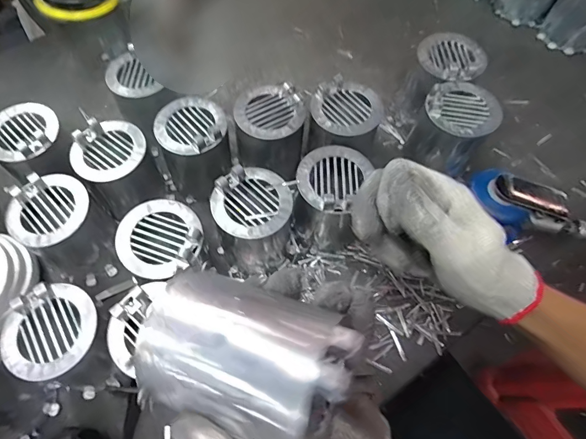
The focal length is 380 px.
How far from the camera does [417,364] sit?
451mm

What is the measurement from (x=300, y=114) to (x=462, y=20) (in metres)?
0.486

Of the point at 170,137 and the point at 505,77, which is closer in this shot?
the point at 170,137

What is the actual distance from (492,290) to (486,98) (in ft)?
0.986

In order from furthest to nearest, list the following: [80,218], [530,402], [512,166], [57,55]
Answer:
[530,402] > [57,55] > [512,166] > [80,218]

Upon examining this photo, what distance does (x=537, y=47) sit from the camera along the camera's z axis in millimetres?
729

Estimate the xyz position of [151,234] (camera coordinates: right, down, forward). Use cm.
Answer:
(-14.8, 1.5, 38.5)

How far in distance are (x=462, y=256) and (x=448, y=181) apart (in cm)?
5.8

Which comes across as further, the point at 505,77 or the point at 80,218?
the point at 505,77

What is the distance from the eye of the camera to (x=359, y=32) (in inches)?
27.65

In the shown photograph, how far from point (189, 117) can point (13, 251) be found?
10.29 inches

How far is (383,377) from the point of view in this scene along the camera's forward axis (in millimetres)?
443

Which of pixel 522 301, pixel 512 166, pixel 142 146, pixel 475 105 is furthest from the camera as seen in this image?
pixel 512 166

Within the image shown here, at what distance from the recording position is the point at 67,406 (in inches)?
15.91

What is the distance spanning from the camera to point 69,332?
33.7 cm

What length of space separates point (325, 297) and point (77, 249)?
1.047ft

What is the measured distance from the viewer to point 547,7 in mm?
702

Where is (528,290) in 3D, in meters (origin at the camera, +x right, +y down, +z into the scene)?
(0.175, 0.054, 0.305)

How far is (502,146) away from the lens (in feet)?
1.955

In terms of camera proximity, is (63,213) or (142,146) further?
(142,146)

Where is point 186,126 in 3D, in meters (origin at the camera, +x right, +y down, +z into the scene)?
(-0.130, -0.114, 0.451)

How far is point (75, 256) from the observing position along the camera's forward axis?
16.49 inches

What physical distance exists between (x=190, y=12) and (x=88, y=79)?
220 mm
